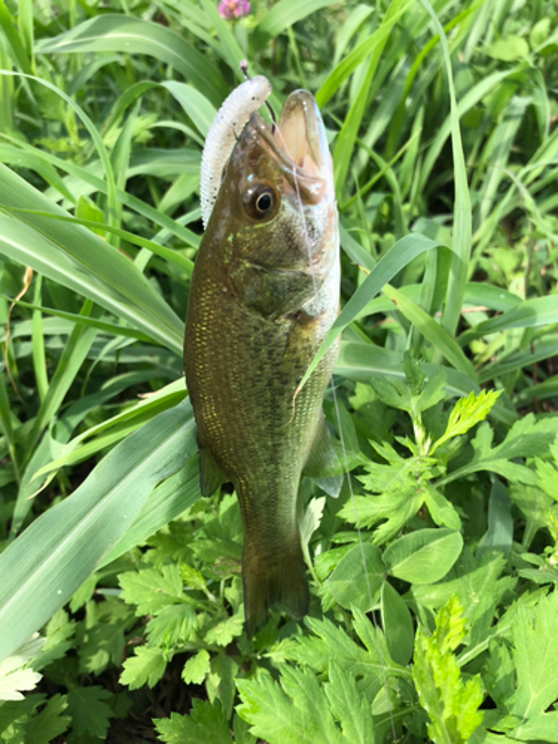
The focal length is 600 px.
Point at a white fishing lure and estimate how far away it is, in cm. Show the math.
Pixel: (226, 137)
Edge pixels: (204, 228), (258, 75)
Apparent size = √((258 − 204)² + (228 − 75)²) = 162 px
Physical size ≈ 6.3 cm
Distance from the camera = focal length × physical size ÷ apparent size = 600 × 6.3 ÷ 162 = 23.3 cm
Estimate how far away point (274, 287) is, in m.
0.24
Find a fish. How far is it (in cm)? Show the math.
Pixel: (265, 340)
Edge pixels: (252, 634), (292, 94)
Apparent size = √((292 − 252)² + (634 − 94)²) = 541 px
Physical size ≈ 21.8 cm
Distance from the camera = focal length × physical size ÷ apparent size = 600 × 21.8 ÷ 541 = 24.2 cm
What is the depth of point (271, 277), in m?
0.24
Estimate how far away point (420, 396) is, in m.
0.28
